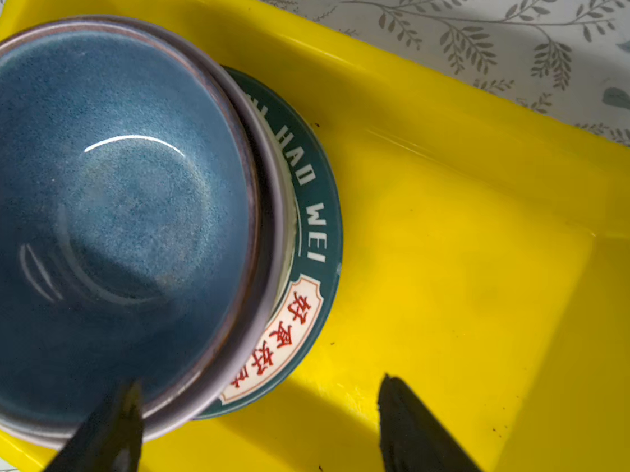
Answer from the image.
Would nudging the camera rightward bring the blue bowl at <78, 246> closer to the middle of the view?
=> no
If the yellow bin at <580, 294> were pushed a little toward the right edge of the frame, would it get farther from the centre?
=> yes
